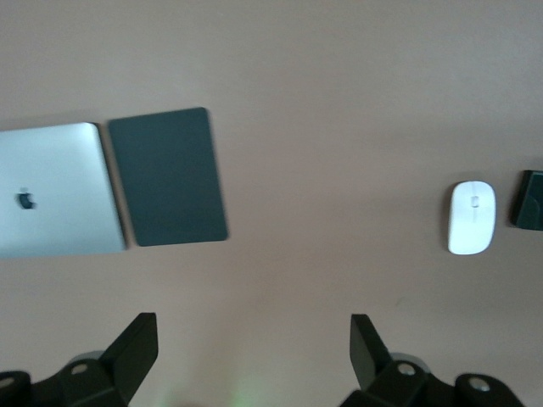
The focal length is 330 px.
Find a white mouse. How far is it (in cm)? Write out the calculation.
Location: (472, 220)
Edge pixels: (469, 253), (475, 180)
Span in pixels = sqrt((475 - 469)^2 + (253 - 180)^2) = 73 px
Actual span: about 10.9 cm
Distance from the camera = focal length * actual span / span in pixels = 330 * 10.9 / 73 = 49.3 cm
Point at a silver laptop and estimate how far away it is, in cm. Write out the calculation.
Location: (57, 201)
Edge pixels: (56, 126), (62, 254)
Span in pixels = sqrt((62 - 56)^2 + (254 - 126)^2) = 128 px
Actual span: about 21.4 cm
Distance from the camera = focal length * actual span / span in pixels = 330 * 21.4 / 128 = 55.2 cm
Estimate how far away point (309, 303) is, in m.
0.552
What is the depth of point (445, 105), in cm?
44.5
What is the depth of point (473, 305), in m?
0.526
